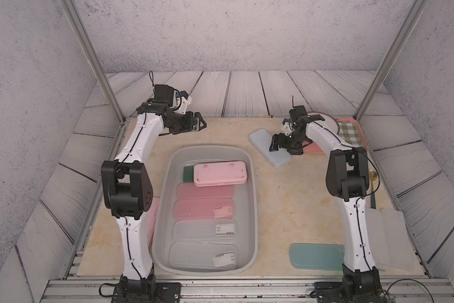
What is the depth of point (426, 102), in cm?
84.9
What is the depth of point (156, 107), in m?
0.696
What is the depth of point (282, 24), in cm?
92.7
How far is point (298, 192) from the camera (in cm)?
97.6
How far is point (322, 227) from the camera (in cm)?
90.0
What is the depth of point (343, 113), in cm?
126.6
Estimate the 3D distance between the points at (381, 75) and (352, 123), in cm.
24.3
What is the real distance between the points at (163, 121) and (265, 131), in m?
0.583
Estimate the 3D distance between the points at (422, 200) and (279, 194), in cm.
48.8
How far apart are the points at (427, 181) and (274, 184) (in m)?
0.515
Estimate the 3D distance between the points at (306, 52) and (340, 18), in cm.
16.2
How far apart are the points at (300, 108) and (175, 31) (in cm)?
54.9
